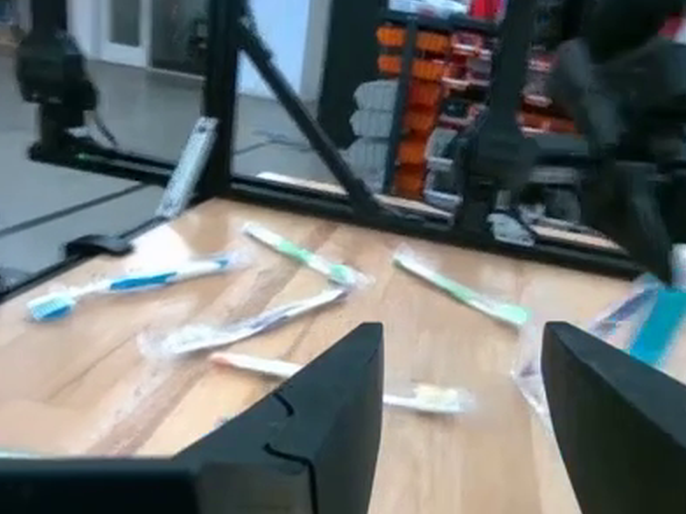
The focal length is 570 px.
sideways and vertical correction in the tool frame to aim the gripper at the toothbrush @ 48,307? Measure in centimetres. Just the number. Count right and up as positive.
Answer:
-28.6, -13.9
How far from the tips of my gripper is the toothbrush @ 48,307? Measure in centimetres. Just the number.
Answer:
43.0
